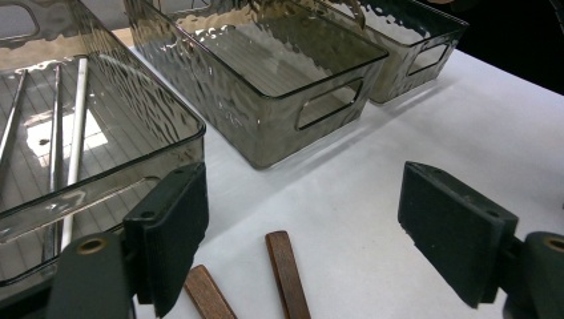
- Which of the spot at pixel (402,237) or the spot at pixel (145,45) is the shorter distance from the camera?
= spot at pixel (402,237)
- Please compare the spot at pixel (309,242) and the spot at pixel (172,88) and say which is nearer to the camera.
= spot at pixel (309,242)
- Range to the spot at pixel (17,37)? (in inches) No need to be exact. Number only.
= 11
- Is the spot at pixel (423,149) or the spot at pixel (153,196) the nearer one?
= spot at pixel (153,196)
